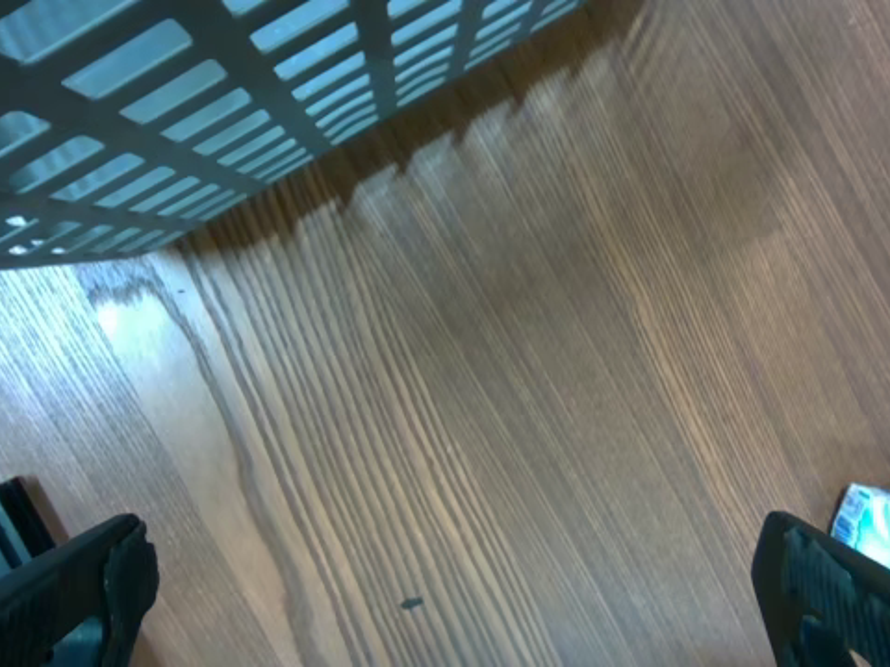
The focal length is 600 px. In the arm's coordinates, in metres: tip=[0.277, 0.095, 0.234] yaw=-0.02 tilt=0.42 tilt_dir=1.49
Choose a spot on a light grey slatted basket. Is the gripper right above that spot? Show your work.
Light grey slatted basket: pixel (80, 121)
Going straight down, the gripper lands at: (442, 380)
Offset right in the image ≈ -0.085 m
Offset up in the image ≈ 0.080 m
Image right, in the arm's axes = (cos(yaw), sin(yaw)) = (cos(-0.02), sin(-0.02)) = (1.000, -0.020)
Image up, in the arm's axes = (-sin(yaw), cos(yaw)) = (0.020, 1.000)
Move = offset right × image right + offset up × image up = -0.085 × (1.000, -0.020) + 0.080 × (0.020, 1.000) = (-0.083, 0.082) m
Goal = tip + move = (0.277, 0.095) + (-0.083, 0.082) = (0.194, 0.177) m
Distance to move = √((-0.083)² + 0.082²) = 0.117 m
Lined up (within 0.02 m)? 0.117 ≥ 0.02, so no
